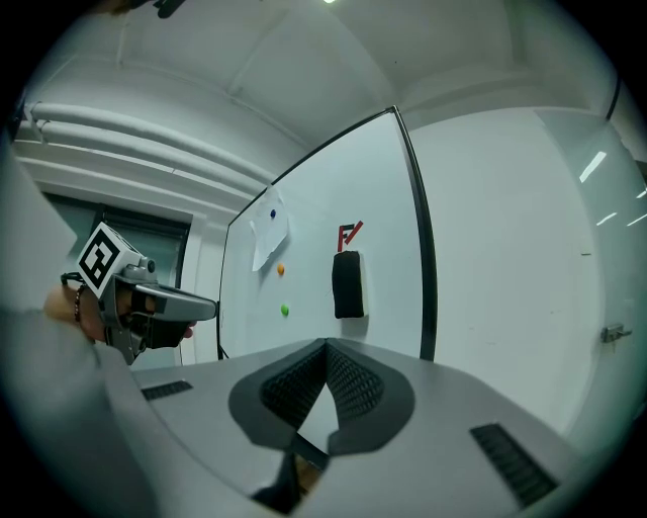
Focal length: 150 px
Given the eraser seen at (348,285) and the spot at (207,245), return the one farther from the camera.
The spot at (207,245)
